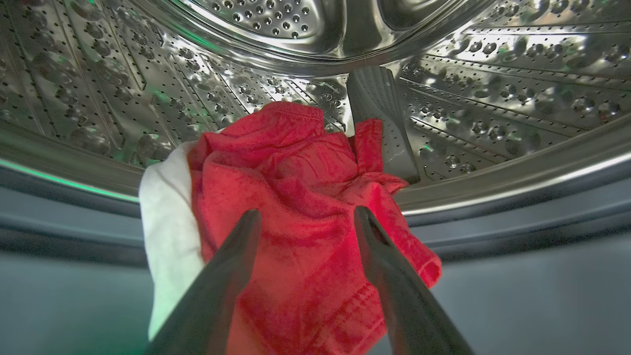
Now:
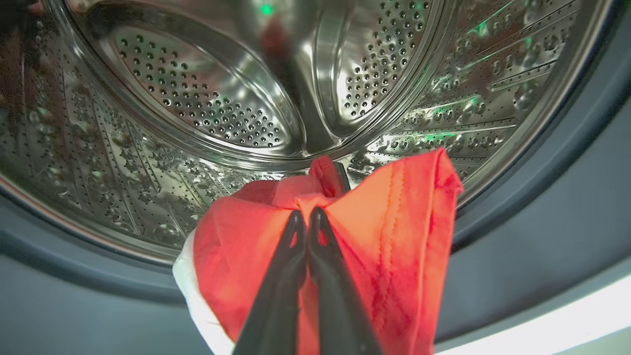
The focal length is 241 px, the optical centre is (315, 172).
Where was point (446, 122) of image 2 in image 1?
[573, 15]
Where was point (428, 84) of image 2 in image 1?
out of view
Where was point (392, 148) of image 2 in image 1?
[471, 52]
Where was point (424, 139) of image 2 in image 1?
[528, 41]
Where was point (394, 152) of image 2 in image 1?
[473, 58]
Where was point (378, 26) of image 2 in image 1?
out of view
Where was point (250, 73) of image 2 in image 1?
out of view
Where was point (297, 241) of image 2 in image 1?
moved
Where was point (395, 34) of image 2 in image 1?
out of view
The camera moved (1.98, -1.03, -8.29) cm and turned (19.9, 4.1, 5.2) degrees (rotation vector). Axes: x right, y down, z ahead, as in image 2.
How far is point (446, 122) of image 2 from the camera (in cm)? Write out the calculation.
Match in image 1: (573, 15)
Lens distortion: too large to triangulate
Depth ≈ 32.0 cm
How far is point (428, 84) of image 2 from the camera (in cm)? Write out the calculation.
Match in image 1: out of view, so can't triangulate
Depth ≈ 36.6 cm
